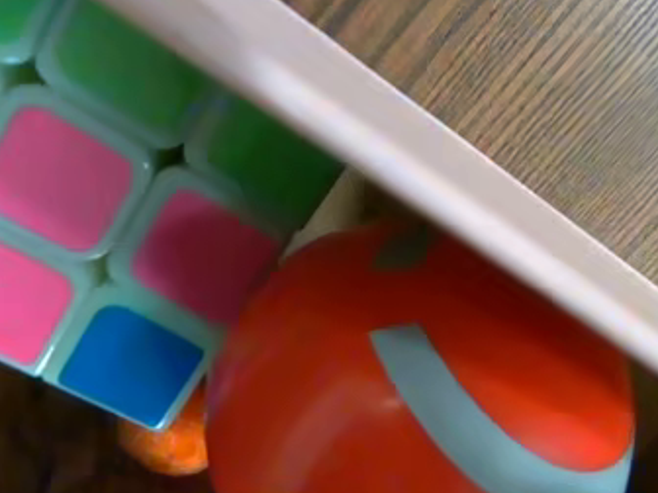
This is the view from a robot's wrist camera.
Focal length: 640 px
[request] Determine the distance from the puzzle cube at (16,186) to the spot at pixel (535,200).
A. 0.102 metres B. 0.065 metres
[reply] A. 0.102 metres
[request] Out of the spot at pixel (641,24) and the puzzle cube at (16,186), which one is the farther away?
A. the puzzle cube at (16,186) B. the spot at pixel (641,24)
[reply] B. the spot at pixel (641,24)
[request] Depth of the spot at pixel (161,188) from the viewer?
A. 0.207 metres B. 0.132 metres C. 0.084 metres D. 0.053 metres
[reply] C. 0.084 metres
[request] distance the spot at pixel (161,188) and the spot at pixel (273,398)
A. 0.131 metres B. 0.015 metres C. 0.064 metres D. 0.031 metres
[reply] D. 0.031 metres
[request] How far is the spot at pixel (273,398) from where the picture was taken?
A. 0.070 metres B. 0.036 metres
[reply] A. 0.070 metres
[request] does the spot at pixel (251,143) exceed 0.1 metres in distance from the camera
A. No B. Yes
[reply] A. No
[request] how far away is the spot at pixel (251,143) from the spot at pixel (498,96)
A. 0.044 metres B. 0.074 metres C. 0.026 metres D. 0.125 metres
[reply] B. 0.074 metres
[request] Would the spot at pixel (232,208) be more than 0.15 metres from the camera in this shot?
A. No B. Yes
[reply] A. No
